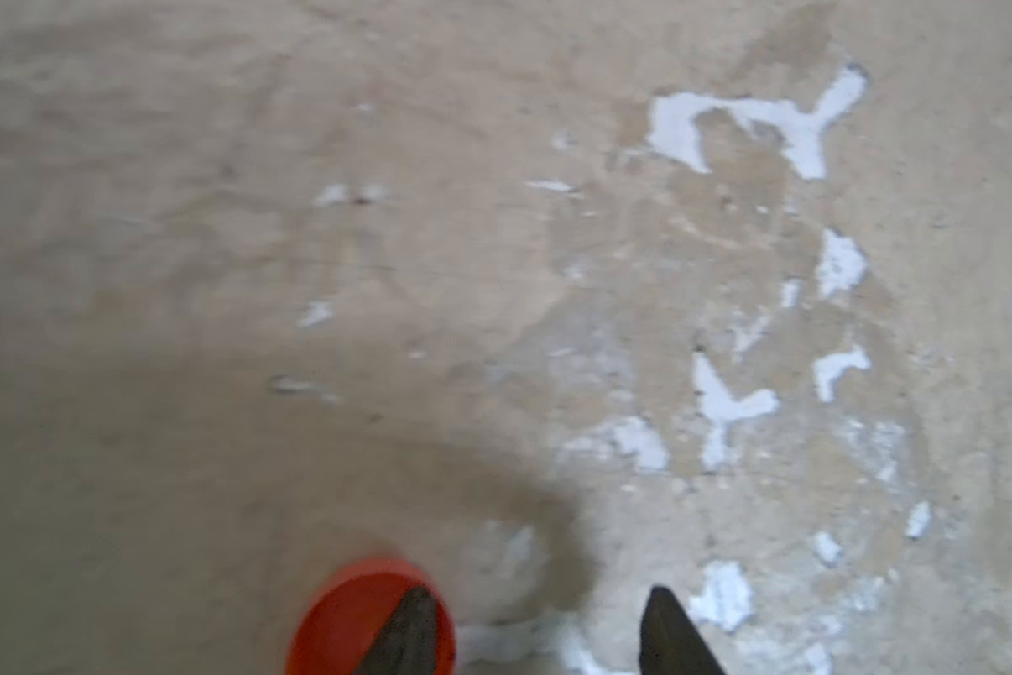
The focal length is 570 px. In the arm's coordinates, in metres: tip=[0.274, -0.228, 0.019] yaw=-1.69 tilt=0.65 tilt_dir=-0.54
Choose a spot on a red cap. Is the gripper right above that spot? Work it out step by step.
Red cap: pixel (352, 606)
Where the gripper would land: (528, 599)
Error right in the image ≈ -0.031 m
Error up in the image ≈ 0.003 m
Image right, in the arm's axes = (cos(yaw), sin(yaw)) = (cos(-1.69), sin(-1.69)) = (-0.119, -0.993)
Image up, in the arm's axes = (-sin(yaw), cos(yaw)) = (0.993, -0.119)
Move = error right × image right + error up × image up = -0.031 × (-0.119, -0.993) + 0.003 × (0.993, -0.119) = (0.007, 0.030) m
New position = tip + move = (0.274, -0.228) + (0.007, 0.030) = (0.281, -0.198) m
Distance to move = √(0.007² + 0.030²) = 0.031 m
Lined up (within 0.02 m)? 0.031 ≥ 0.02, so no
